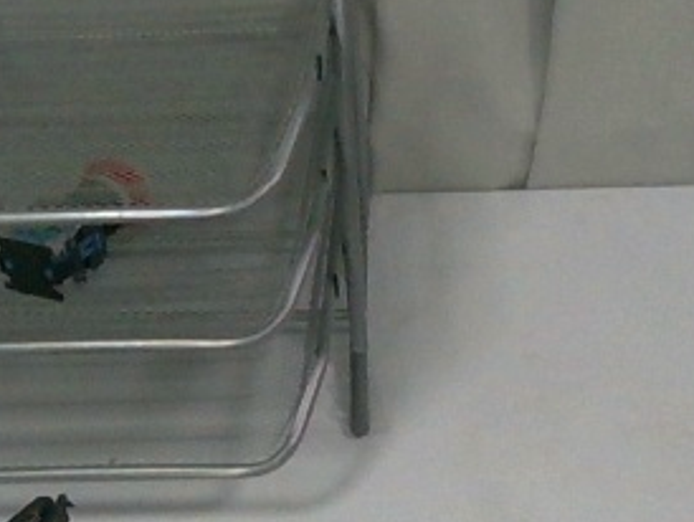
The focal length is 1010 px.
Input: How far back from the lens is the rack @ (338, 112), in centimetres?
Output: approx. 48.5 cm
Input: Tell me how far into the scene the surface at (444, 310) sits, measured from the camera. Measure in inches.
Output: approx. 23.8 in
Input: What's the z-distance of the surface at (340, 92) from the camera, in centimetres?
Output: approx. 48.2 cm
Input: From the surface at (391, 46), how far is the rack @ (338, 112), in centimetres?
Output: approx. 19.8 cm
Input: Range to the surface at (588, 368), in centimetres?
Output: approx. 55.5 cm
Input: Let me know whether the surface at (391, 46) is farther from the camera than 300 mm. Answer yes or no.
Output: yes
